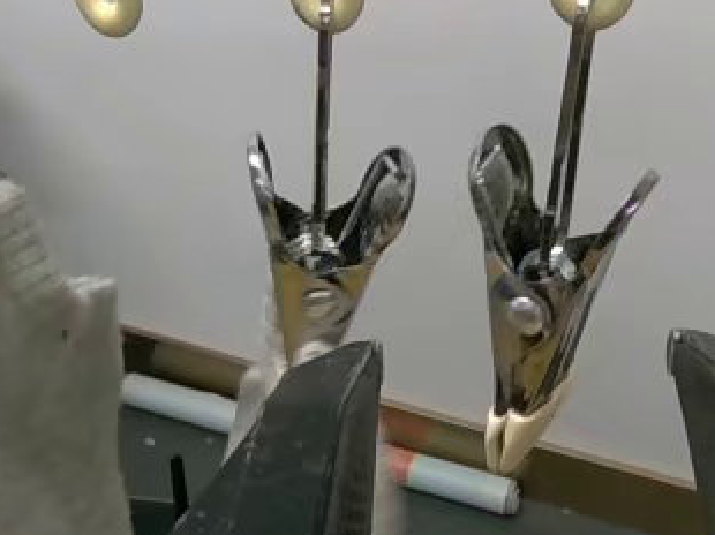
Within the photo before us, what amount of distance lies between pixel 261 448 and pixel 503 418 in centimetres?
12.1

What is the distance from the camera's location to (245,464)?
7.6 centimetres

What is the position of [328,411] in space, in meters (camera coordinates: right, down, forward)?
(-0.002, 0.013, 0.081)

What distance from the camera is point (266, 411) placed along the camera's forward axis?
0.271 ft

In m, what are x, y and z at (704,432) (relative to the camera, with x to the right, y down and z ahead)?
(0.037, 0.017, 0.092)

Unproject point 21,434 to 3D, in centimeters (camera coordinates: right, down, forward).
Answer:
(-8.5, 4.3, 24.1)

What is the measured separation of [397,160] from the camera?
173mm

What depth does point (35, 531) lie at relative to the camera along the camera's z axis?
0.246 m

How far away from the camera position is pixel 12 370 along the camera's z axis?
234 millimetres

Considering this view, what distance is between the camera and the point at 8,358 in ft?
0.759

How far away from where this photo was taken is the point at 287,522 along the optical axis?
6.9cm

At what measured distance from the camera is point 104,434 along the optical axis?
0.881 ft

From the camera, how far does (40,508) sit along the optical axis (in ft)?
0.815
